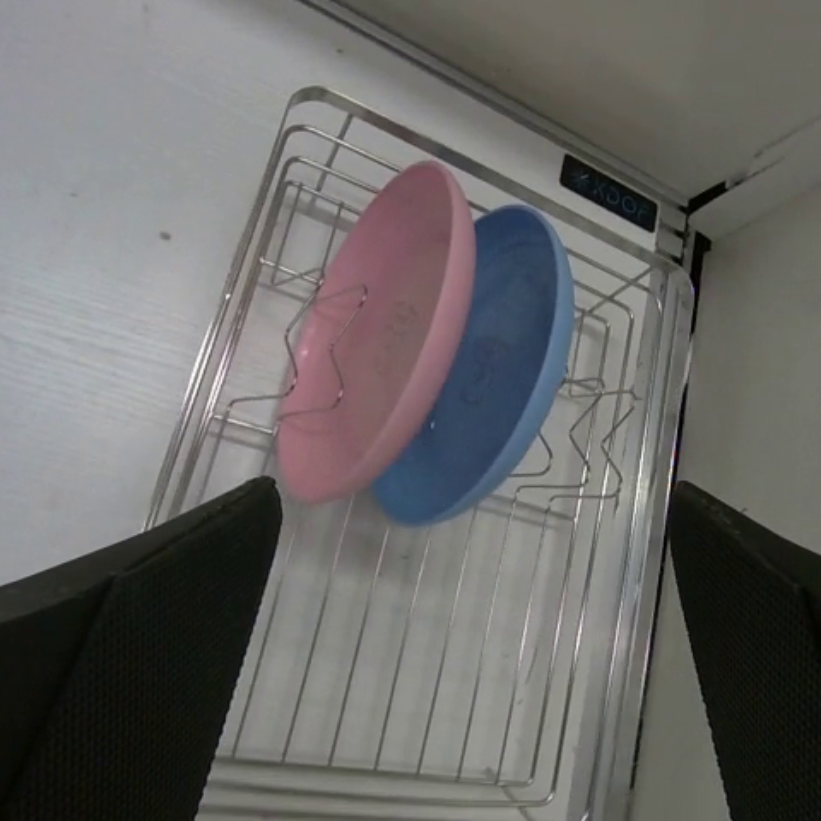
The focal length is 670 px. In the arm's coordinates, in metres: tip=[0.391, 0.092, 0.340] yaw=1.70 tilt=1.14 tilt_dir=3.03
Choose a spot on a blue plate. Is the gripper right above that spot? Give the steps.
Blue plate: pixel (505, 377)
Where the gripper would land: (255, 529)
Gap right in the image ~ 0.105 m
Gap up in the image ~ 0.082 m
Image right, in the arm's axes = (cos(yaw), sin(yaw)) = (cos(1.70), sin(1.70)) = (-0.129, 0.992)
Image up, in the arm's axes = (-sin(yaw), cos(yaw)) = (-0.992, -0.129)
Move = gap right * image right + gap up * image up = 0.105 * (-0.129, 0.992) + 0.082 * (-0.992, -0.129) = (-0.095, 0.094) m
Target = tip + move = (0.391, 0.092) + (-0.095, 0.094) = (0.296, 0.186) m
Distance to move = sqrt((-0.095)**2 + 0.094**2) = 0.134 m
Lined up (within 0.02 m)? 0.134 >= 0.02, so no
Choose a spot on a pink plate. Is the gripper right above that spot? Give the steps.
Pink plate: pixel (380, 337)
Where the gripper would land: (255, 529)
Gap right in the image ~ 0.047 m
Gap up in the image ~ 0.109 m
Image right, in the arm's axes = (cos(yaw), sin(yaw)) = (cos(1.70), sin(1.70)) = (-0.129, 0.992)
Image up, in the arm's axes = (-sin(yaw), cos(yaw)) = (-0.992, -0.129)
Move = gap right * image right + gap up * image up = 0.047 * (-0.129, 0.992) + 0.109 * (-0.992, -0.129) = (-0.114, 0.033) m
Target = tip + move = (0.391, 0.092) + (-0.114, 0.033) = (0.277, 0.125) m
Distance to move = sqrt((-0.114)**2 + 0.033**2) = 0.119 m
Lined up (within 0.02 m)? 0.119 >= 0.02, so no
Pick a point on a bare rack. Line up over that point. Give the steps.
Bare rack: pixel (437, 667)
Where the gripper would land: (255, 529)
Gap right in the image ~ 0.131 m
Gap up in the image ~ -0.096 m
Image right, in the arm's axes = (cos(yaw), sin(yaw)) = (cos(1.70), sin(1.70)) = (-0.129, 0.992)
Image up, in the arm's axes = (-sin(yaw), cos(yaw)) = (-0.992, -0.129)
Move = gap right * image right + gap up * image up = 0.131 * (-0.129, 0.992) + (-0.096) * (-0.992, -0.129) = (0.078, 0.142) m
Target = tip + move = (0.391, 0.092) + (0.078, 0.142) = (0.469, 0.234) m
Distance to move = sqrt(0.078**2 + 0.142**2) = 0.162 m
Lined up to begin with (within 0.02 m)? 0.162 >= 0.02, so no
